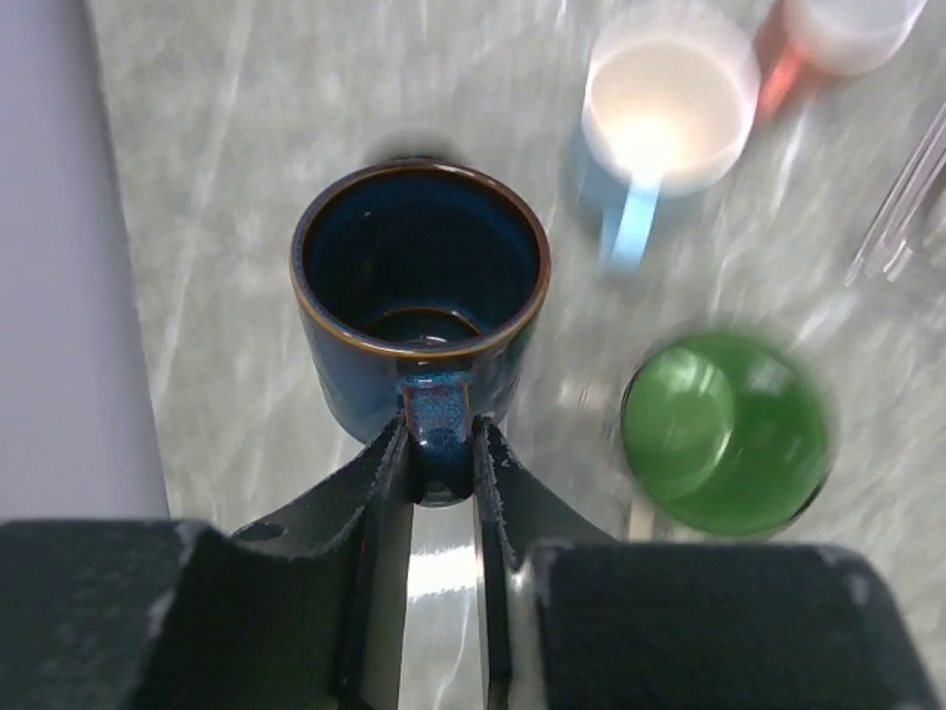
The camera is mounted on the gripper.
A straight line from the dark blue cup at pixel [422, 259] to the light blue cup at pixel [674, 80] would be 199 millimeters long.
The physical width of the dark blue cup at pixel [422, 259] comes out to 58 millimeters.
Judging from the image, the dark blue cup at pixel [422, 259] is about 84 millimeters long.
